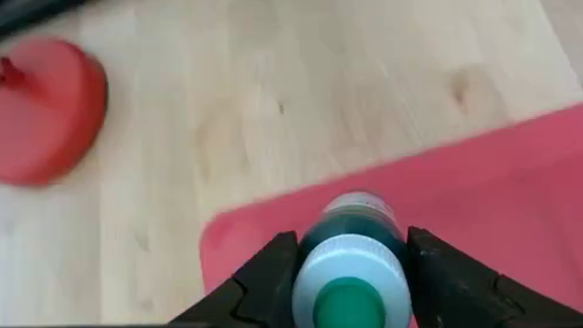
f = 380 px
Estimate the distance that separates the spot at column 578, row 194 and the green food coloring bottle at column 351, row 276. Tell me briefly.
20.6cm or so.
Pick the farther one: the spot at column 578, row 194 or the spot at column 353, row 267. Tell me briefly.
I'd go with the spot at column 578, row 194.
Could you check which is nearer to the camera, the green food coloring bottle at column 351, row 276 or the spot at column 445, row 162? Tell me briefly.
The green food coloring bottle at column 351, row 276 is nearer.
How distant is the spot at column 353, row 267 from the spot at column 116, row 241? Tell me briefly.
28.5cm
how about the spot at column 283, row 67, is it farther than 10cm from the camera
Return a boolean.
True
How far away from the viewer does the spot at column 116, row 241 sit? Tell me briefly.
I'd estimate 31.7cm.
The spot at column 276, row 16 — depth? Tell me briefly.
It's 32.6cm away.
